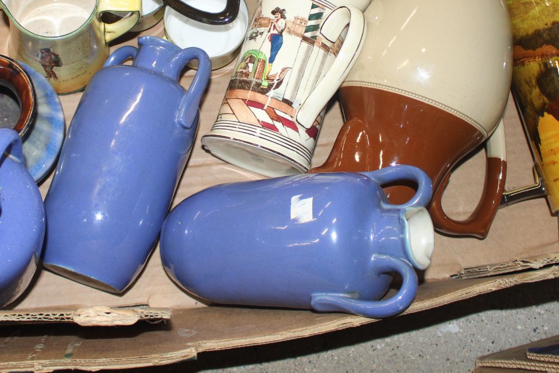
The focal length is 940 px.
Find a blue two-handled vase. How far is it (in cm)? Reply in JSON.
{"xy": [302, 243], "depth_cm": 58.4}
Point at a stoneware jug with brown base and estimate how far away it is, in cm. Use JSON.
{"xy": [431, 85], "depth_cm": 63.9}
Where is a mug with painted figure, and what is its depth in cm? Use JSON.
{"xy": [290, 64], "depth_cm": 67.7}
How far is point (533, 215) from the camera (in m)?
0.75
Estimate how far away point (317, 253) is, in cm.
58.1
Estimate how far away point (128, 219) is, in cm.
62.5
